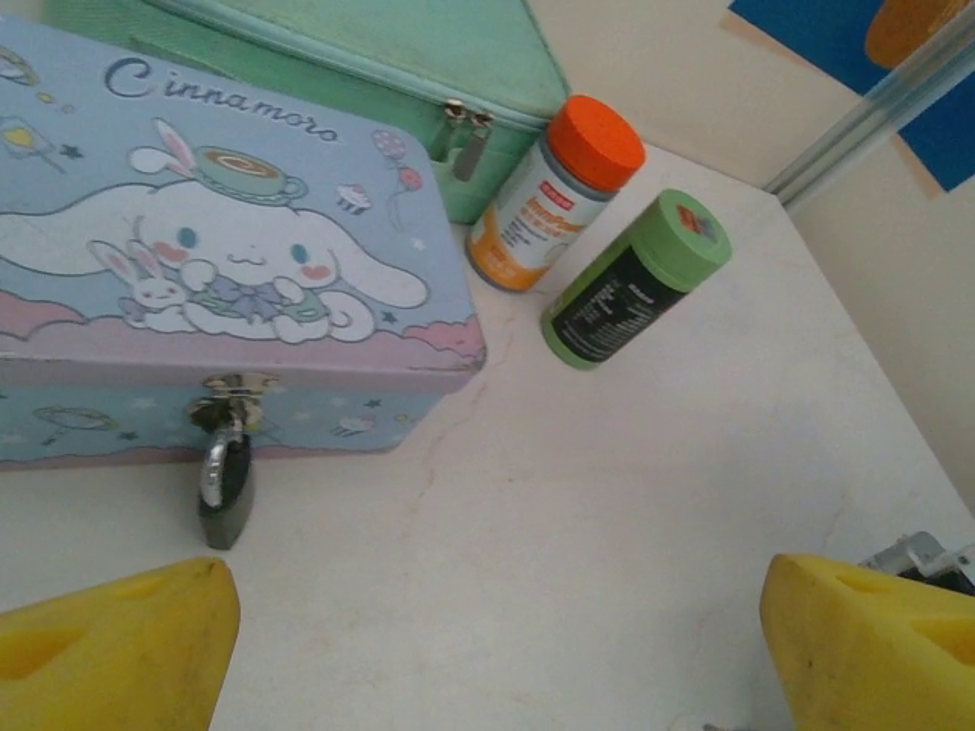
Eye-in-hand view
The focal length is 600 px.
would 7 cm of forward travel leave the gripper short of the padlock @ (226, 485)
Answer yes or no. Yes
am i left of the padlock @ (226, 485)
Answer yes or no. No
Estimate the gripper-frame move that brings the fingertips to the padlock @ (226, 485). Left: 8.8 cm, down: 4.8 cm, forward: 8.9 cm
